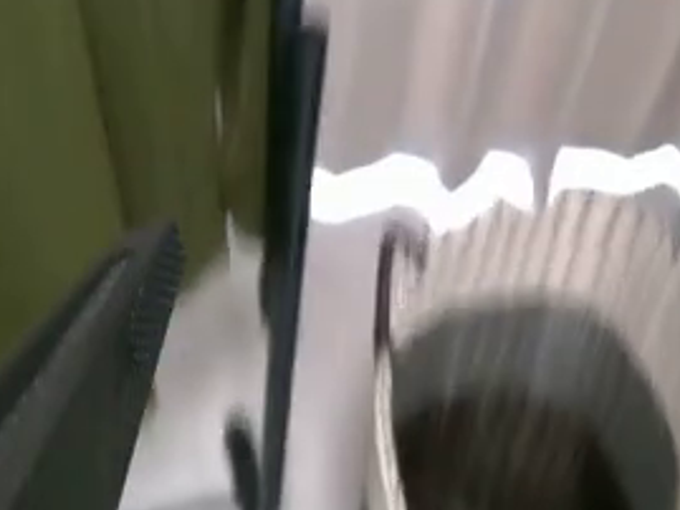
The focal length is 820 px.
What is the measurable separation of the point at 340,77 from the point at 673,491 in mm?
862

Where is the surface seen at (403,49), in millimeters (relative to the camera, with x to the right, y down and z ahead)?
(110, -347, 1371)

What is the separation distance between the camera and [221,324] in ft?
4.253

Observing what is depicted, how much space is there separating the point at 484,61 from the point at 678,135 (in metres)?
0.529

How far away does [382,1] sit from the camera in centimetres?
129.2

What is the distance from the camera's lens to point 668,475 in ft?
2.668

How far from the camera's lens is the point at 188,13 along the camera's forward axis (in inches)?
23.97

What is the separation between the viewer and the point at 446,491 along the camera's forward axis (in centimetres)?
108.9

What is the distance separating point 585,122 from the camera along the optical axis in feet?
5.100

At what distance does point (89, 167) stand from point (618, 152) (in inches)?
52.49

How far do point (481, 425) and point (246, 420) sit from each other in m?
0.331

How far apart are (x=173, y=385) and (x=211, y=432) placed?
0.324ft

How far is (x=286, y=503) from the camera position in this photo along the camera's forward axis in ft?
3.565

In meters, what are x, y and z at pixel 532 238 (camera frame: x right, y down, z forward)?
(0.222, -0.019, 0.921)

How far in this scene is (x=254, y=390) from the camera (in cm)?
122.1

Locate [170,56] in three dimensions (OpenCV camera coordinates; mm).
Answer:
(-122, -146, 617)

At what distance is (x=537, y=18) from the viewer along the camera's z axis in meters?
1.341

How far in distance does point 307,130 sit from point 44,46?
0.169 meters
